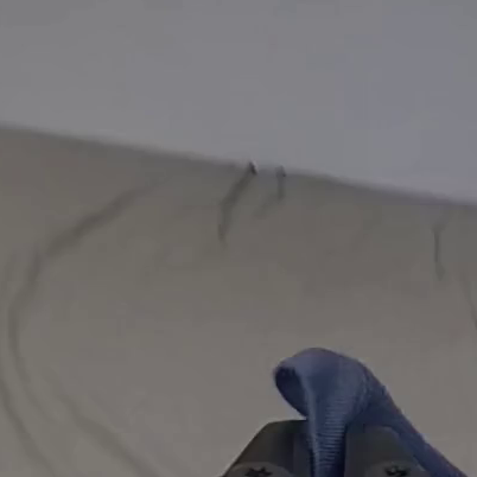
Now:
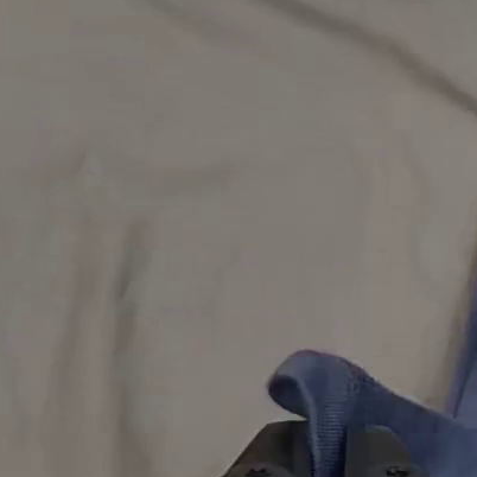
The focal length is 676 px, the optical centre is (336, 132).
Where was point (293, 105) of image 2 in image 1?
out of view
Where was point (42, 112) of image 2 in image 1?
out of view
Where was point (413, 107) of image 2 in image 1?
out of view
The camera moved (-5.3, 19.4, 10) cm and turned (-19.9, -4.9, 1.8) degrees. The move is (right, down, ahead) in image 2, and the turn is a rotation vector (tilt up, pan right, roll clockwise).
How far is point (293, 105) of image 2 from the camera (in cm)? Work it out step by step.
Match in image 1: out of view, so can't triangulate
Depth ≈ 38.2 cm
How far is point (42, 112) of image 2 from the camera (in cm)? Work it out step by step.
Match in image 1: out of view, so can't triangulate
Depth ≈ 34.9 cm
